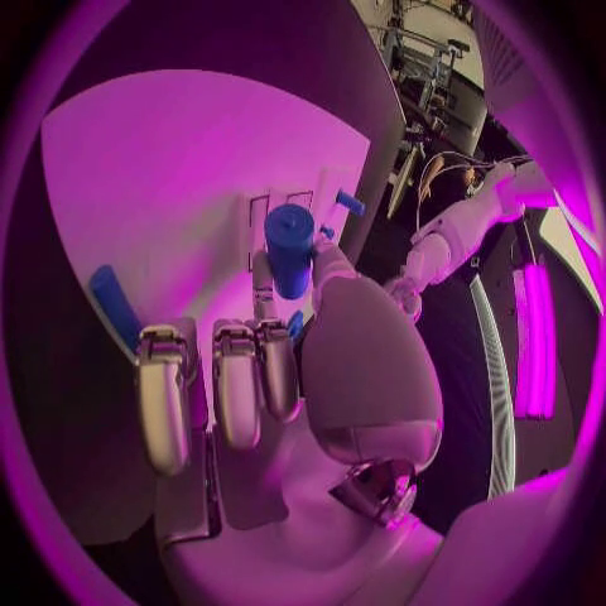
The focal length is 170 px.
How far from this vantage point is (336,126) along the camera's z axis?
0.158 metres

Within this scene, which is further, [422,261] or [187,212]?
[422,261]

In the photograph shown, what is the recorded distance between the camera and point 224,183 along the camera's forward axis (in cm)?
9.8

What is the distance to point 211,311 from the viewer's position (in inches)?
5.72

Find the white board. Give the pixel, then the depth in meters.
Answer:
(177, 178), 0.071 meters

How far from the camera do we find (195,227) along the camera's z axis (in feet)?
0.314

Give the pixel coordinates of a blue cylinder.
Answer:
(288, 246)

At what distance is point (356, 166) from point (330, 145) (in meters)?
0.117

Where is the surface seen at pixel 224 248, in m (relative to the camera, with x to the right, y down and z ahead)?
(-0.060, -0.034, 0.125)

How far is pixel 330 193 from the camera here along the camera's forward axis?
0.224m

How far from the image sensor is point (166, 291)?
3.78 inches

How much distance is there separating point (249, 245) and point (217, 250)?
0.027m

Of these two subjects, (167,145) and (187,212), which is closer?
(167,145)

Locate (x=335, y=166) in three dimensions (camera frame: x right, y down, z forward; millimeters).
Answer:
(48, -147, 200)

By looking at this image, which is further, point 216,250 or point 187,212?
point 216,250

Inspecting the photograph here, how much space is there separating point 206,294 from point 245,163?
89mm

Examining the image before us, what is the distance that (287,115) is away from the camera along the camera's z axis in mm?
104

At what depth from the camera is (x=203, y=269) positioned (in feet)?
0.388
